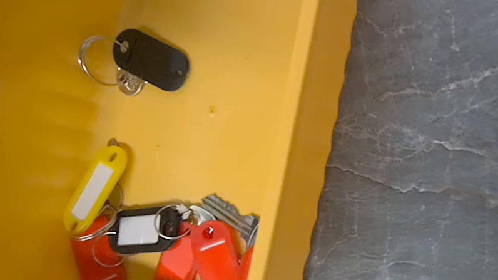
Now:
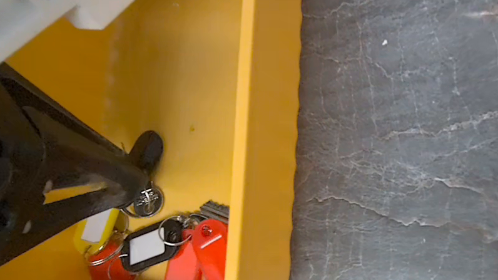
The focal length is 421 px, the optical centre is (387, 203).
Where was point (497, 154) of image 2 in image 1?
out of view
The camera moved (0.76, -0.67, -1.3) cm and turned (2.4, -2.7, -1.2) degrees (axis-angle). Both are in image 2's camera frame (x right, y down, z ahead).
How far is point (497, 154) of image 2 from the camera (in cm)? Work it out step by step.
In image 1: out of view, so can't triangulate
Depth ≈ 20.0 cm
